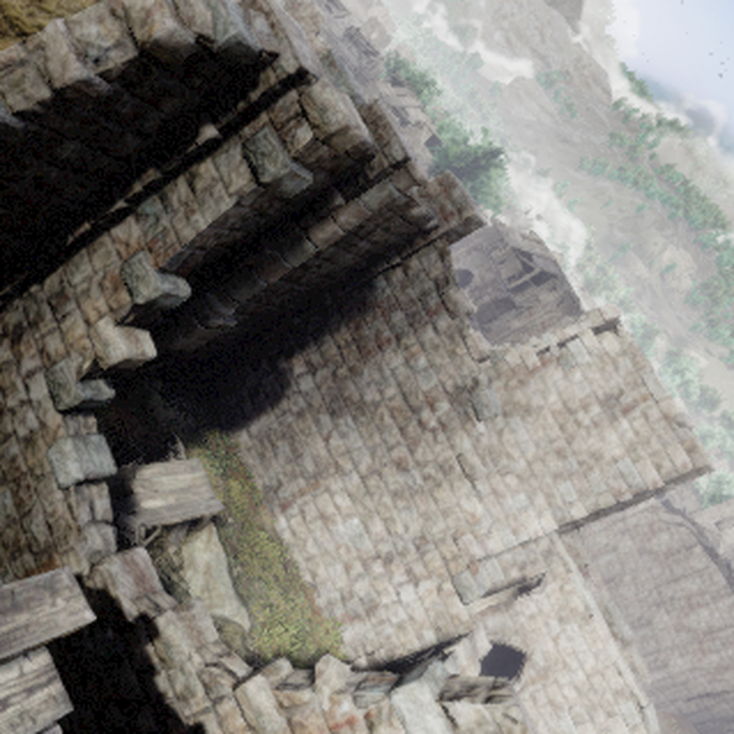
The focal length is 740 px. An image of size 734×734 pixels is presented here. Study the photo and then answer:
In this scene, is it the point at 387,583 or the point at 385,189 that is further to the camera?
the point at 387,583

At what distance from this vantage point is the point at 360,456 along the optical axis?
1859 cm

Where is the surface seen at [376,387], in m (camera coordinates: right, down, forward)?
(0.13, 0.50, 18.53)

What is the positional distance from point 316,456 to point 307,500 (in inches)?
45.7

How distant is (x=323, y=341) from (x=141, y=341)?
8.78 m

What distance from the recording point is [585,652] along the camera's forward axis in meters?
21.8

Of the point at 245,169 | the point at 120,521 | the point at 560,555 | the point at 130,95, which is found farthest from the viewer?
the point at 560,555

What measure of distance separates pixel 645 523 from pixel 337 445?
3658 centimetres

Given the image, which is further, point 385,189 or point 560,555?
point 560,555

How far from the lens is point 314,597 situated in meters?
19.0

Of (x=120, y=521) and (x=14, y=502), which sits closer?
(x=14, y=502)

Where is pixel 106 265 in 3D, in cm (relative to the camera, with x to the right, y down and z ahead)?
(-377, -146, 1016)

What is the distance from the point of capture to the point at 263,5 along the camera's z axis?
30.2ft

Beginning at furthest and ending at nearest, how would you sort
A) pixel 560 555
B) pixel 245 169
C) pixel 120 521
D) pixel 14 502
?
1. pixel 560 555
2. pixel 120 521
3. pixel 14 502
4. pixel 245 169

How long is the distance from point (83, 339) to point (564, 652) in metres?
17.4

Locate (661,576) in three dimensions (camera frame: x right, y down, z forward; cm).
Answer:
(1717, 1245, 4714)

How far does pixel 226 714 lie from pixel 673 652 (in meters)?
41.3

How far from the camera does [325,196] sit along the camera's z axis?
1344 cm

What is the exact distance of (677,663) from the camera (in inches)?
1730

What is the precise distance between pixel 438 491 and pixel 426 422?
1.65 meters

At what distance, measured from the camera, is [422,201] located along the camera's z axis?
17.7 meters

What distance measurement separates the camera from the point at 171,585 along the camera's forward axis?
563 inches

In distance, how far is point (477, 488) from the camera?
17721 millimetres
